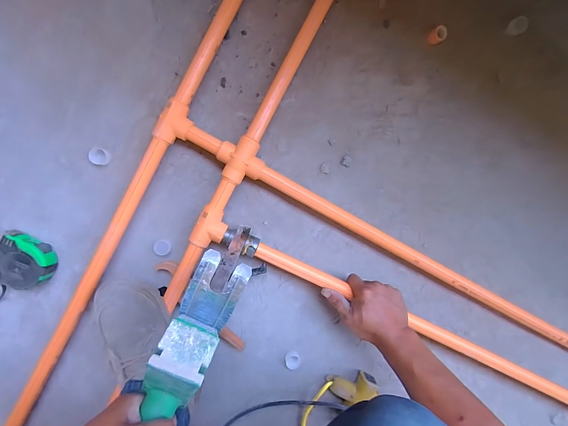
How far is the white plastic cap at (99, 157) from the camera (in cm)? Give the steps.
Edge pixels: (87, 156), (111, 156)
Physical size ≈ 3.9 cm
Size in the image = 111 - 87 = 24 px
Focal length ≈ 290 px
Depth = focal length · physical size / size in the image = 290 · 3.9 / 24 = 47.1 cm
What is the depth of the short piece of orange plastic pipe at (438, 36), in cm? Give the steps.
Edge pixels: (428, 42), (446, 28)
Physical size ≈ 4.2 cm
Size in the image = √((446 - 428)² + (42 - 28)²) = 23 px
Depth = focal length · physical size / size in the image = 290 · 4.2 / 23 = 53.0 cm
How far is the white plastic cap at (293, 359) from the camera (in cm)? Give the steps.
Edge pixels: (292, 350), (292, 370)
Physical size ≈ 3.8 cm
Size in the image = 370 - 350 = 20 px
Depth = focal length · physical size / size in the image = 290 · 3.8 / 20 = 55.1 cm
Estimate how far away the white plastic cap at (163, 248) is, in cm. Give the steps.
Edge pixels: (153, 247), (171, 247)
Physical size ≈ 3.2 cm
Size in the image = 171 - 153 = 18 px
Depth = focal length · physical size / size in the image = 290 · 3.2 / 18 = 51.6 cm
